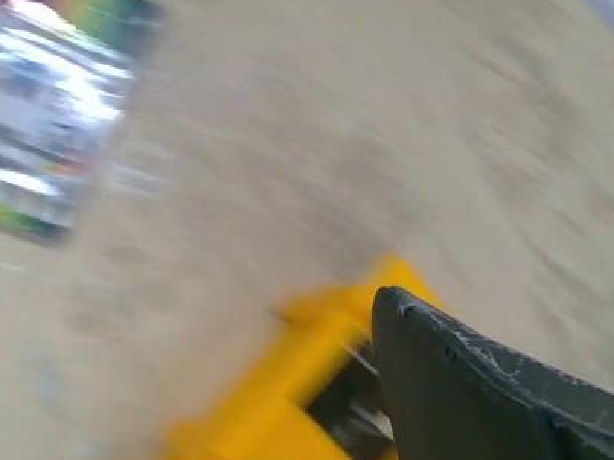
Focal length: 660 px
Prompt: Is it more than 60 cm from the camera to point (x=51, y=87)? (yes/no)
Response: No.

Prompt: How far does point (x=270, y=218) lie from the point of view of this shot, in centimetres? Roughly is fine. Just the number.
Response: 37

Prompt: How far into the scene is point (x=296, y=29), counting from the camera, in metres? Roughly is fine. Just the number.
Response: 0.39

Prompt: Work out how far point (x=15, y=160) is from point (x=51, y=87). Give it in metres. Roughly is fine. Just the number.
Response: 0.04

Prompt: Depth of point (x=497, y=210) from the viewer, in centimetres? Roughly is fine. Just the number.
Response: 44

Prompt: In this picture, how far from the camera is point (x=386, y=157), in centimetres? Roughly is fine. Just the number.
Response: 41

